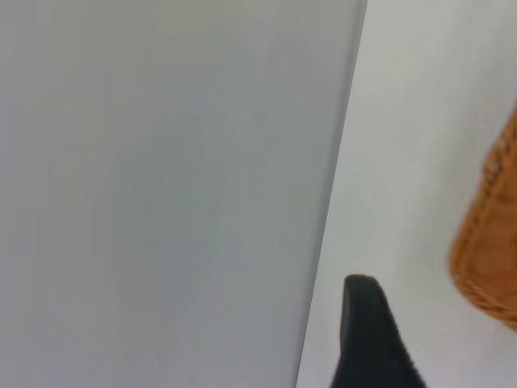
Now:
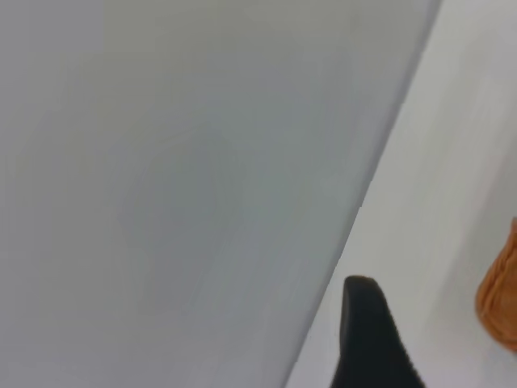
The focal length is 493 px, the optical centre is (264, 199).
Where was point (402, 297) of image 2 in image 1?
[397, 271]
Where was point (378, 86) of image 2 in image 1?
[325, 41]
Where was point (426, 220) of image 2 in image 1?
[407, 181]
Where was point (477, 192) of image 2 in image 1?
[457, 142]
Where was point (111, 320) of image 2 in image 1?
[85, 365]
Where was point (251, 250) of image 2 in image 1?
[225, 251]
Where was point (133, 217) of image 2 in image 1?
[79, 250]
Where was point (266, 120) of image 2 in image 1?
[208, 107]
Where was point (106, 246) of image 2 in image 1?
[56, 290]
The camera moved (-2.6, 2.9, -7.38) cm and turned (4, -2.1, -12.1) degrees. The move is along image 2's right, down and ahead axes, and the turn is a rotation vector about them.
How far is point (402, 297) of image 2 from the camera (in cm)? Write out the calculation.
Same point in image 1: (397, 271)
Lens distortion: small
Without the rotation = (397, 271) rotated by (-4, 2.1, 12.1) degrees = (396, 336)
Shift in y = 336 − 297 = 39 px
Pixels from centre = 336 − 199 = 137 px
Depth = (focal length × move down − pixels from centre × move ahead) ÷ shift = (493 × 2.9 − 137 × (-7.38)) ÷ 39 = (1429.7 − (-1011.06)) ÷ 39 = 2440.76 ÷ 39 = 62.6 cm
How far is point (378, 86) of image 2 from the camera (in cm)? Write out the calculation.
Same point in image 1: (325, 41)
Lens distortion: small
Without the rotation = (325, 41) rotated by (-4, 2.1, 12.1) degrees = (370, 95)
Shift in y = 95 − 86 = 9 px, too small to triangulate
Depth by eye ≈ 69.4 cm
